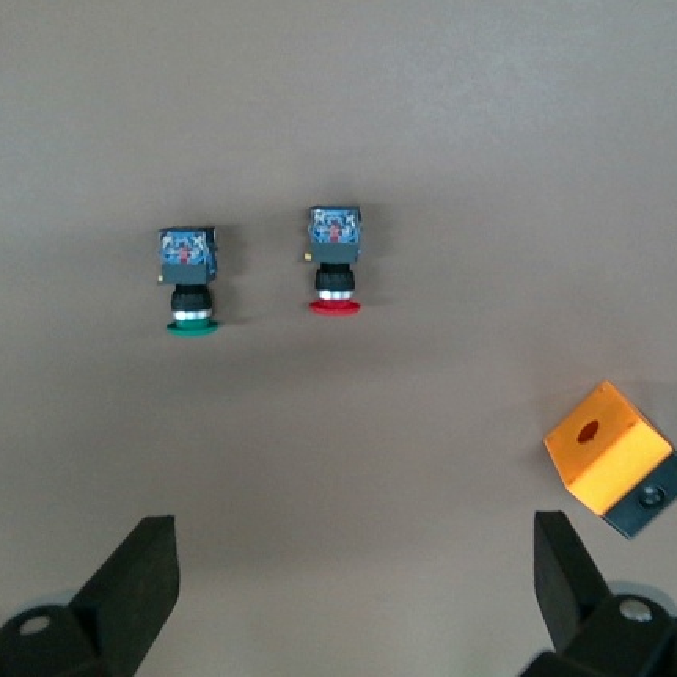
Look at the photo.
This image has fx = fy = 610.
Tell me the horizontal and vertical moves to align the end effector with the red button at pixel (335, 261).
Answer: left: 0.030 meters and up: 0.057 meters
Quick one: lateral offset from the jaws to the orange cube at pixel (616, 450)?
Answer: right: 0.165 meters
How far should I advance the hand so its fingertips are level with the orange cube at pixel (616, 450)?
Answer: 0.245 meters
how far forward along the gripper's pointing direction is the red button at pixel (335, 261) relative to the finger tips
Answer: 0.275 meters
